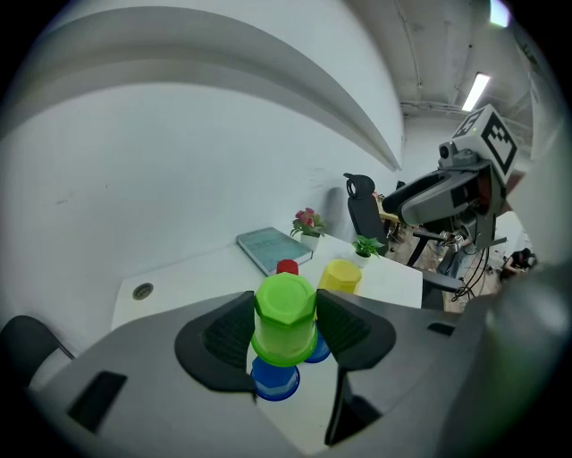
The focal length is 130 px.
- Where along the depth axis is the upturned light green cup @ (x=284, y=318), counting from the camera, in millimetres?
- 78 mm
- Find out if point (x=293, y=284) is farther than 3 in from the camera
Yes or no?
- Yes
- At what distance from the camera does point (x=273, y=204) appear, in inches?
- 23 in
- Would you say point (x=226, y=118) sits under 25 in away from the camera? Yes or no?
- Yes
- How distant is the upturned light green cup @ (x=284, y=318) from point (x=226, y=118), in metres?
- 0.53 m
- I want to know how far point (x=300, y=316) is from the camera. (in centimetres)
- 8 cm
